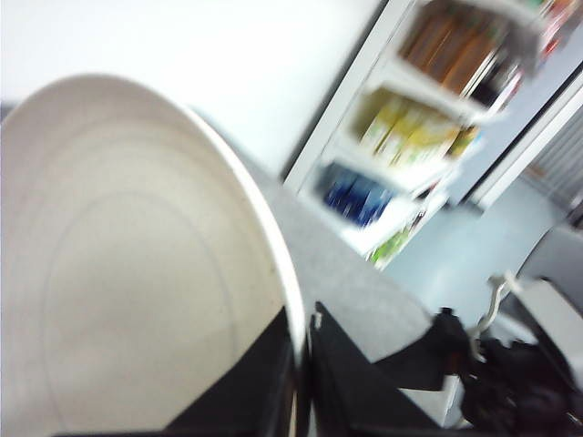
Q1. For point (126,375) and point (567,322), which is farther from the camera? Tell me briefly.
A1. Between point (126,375) and point (567,322), the object deeper in the scene is point (567,322).

Q2. How distant is point (378,349) from point (126,375)? Answer in m. Tell me briefly.
A2. The Euclidean distance from point (126,375) to point (378,349) measures 0.531 metres.

Q3. Now determine: point (245,37) or point (222,231), which is farther from the camera? Tell me briefly.
A3. Of point (245,37) and point (222,231), the more distant from the viewpoint is point (245,37).

Q4. Say which is more distant from the camera: point (90,127) or point (378,349). Tell me briefly.
A4. From the camera's viewpoint, the farther of point (90,127) and point (378,349) is point (378,349).

